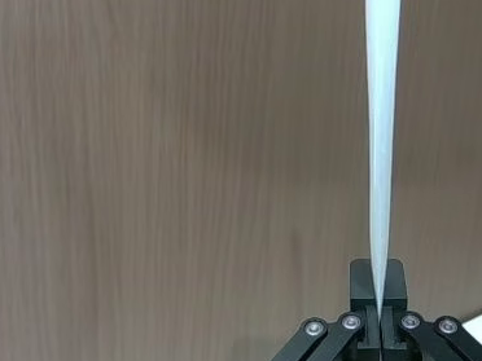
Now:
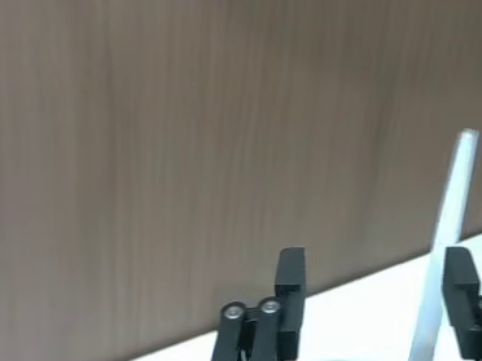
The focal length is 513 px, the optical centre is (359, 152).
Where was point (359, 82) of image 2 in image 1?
[343, 181]
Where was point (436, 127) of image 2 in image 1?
[423, 215]
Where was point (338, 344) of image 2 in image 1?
out of view
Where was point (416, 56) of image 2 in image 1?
[399, 151]
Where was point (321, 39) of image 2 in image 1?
[304, 146]
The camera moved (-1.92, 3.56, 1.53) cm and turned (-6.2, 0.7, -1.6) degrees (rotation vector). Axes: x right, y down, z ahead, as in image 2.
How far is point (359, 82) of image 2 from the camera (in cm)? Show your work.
In image 1: (343, 181)
Lens distortion: small
Without the rotation = (343, 181) rotated by (6.2, -0.7, 1.6) degrees = (337, 125)
Disparity in y = 125 − 82 = 43 px
Pixels from centre = 125 − 152 = -27 px
Depth = (focal length × move down − pixels from centre × move ahead) / disparity = (513 × 3.56 − (-27) × 1.53) / 43 = (1826.28 − (-41.31)) / 43 = 1867.59 / 43 = 43.4 cm
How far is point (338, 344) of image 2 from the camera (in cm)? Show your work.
In image 1: out of view, so can't triangulate
Depth by eye ≈ 43.9 cm
